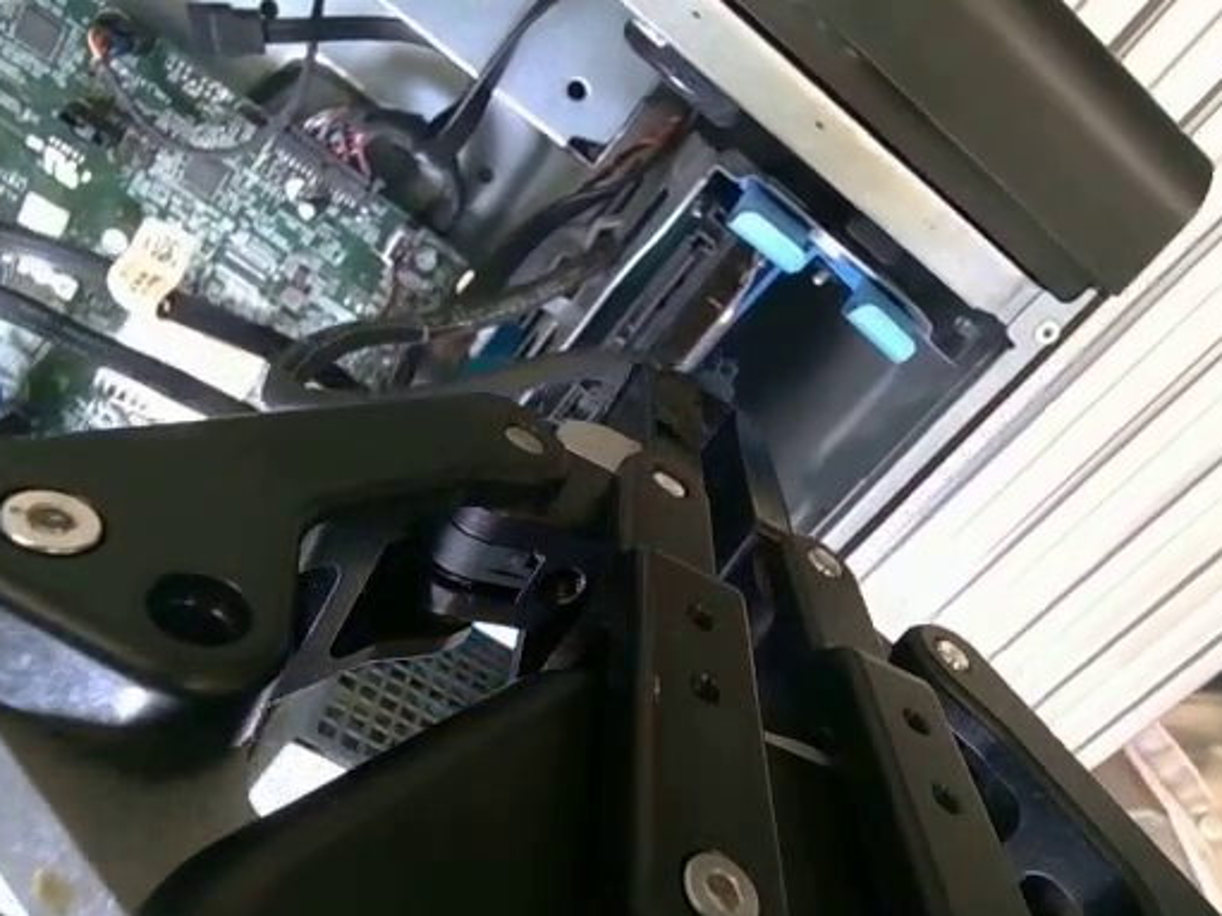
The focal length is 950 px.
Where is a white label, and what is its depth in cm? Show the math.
Position in the image: (154, 264)
Edges: (124, 307), (178, 228)
Size in pixels = √((178 - 124)² + (307 - 228)²) = 96 px
True size ≈ 2.1 cm
Depth = focal length · true size / size in pixels = 950 · 2.1 / 96 = 20.8 cm
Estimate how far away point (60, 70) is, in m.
0.290
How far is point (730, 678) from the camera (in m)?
0.085
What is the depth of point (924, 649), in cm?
11.4
